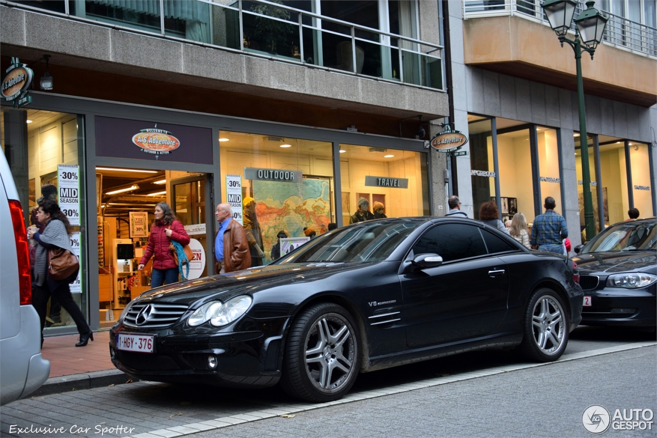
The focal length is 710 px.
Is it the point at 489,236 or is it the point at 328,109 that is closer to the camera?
the point at 489,236

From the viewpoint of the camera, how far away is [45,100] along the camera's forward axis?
10.3 metres

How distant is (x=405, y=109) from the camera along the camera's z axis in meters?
14.6

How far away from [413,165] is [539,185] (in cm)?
454

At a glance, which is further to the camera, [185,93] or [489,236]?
[185,93]

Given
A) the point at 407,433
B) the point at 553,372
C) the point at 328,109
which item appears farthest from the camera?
the point at 328,109

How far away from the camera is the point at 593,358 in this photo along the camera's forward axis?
24.1ft

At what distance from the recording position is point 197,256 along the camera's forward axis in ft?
40.5

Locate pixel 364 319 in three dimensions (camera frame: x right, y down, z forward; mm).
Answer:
(292, 813, 5699)

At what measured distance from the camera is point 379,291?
5836mm

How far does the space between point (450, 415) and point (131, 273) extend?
379 inches

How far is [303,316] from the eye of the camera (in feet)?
17.5

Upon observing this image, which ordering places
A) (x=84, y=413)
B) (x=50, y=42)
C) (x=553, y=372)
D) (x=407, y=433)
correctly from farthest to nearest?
(x=50, y=42) → (x=553, y=372) → (x=84, y=413) → (x=407, y=433)

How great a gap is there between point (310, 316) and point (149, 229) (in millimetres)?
9302

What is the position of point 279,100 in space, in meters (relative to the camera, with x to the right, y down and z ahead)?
(-0.92, -2.23, 13.23)

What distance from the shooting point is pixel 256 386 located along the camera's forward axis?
16.8 ft

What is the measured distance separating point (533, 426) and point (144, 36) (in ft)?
27.8

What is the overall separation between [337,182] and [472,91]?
4582mm

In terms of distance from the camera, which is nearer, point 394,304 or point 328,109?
point 394,304

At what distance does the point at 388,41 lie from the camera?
15.2 meters

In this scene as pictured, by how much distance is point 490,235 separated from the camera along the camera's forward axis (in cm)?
715

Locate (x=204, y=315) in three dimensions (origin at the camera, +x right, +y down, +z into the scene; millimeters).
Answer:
(-913, 707, 5195)

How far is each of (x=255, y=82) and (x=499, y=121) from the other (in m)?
8.00
